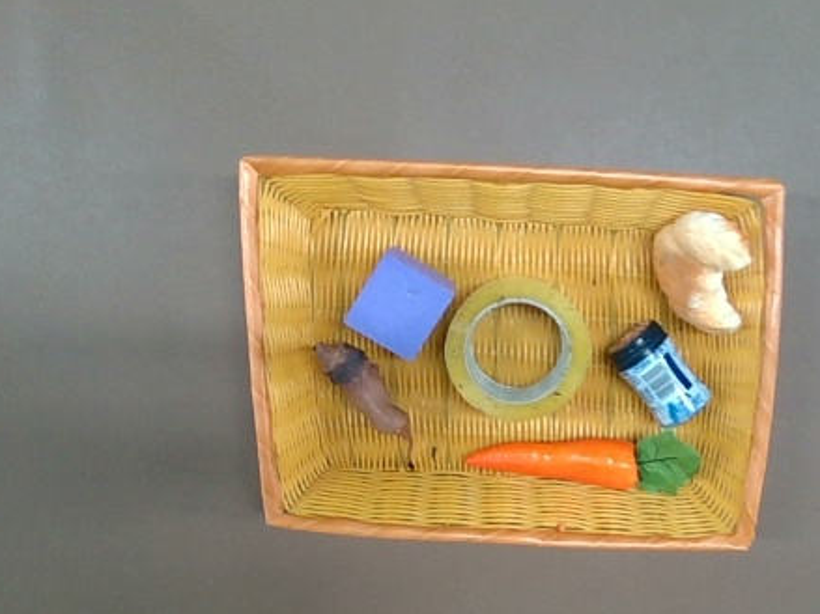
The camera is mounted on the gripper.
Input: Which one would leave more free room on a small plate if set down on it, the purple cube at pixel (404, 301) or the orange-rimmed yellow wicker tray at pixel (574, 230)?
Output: the purple cube
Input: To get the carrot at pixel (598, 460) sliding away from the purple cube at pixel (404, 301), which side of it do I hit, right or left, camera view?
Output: left
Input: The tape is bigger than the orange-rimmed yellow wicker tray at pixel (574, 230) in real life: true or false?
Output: false
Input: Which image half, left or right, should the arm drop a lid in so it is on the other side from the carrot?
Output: left
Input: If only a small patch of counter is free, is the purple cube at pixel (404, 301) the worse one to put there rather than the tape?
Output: no
